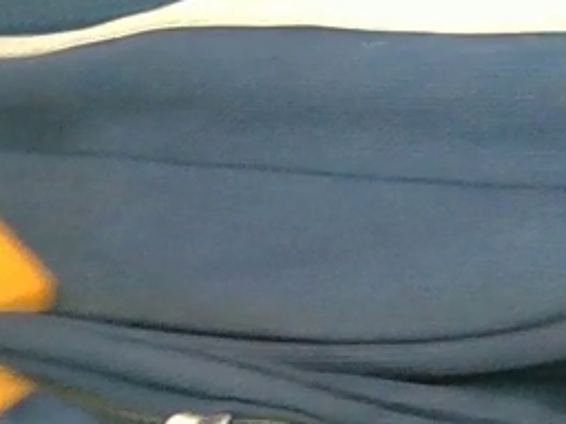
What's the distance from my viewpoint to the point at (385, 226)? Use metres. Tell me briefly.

Roughly 0.112 m from the viewpoint.

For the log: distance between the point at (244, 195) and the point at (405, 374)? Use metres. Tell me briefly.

roughly 0.035 m

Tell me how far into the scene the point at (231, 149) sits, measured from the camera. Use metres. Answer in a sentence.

Its depth is about 0.127 m.

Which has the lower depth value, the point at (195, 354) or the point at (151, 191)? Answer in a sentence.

The closer one is the point at (195, 354).

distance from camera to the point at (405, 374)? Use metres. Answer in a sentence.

I'd estimate 0.103 m.

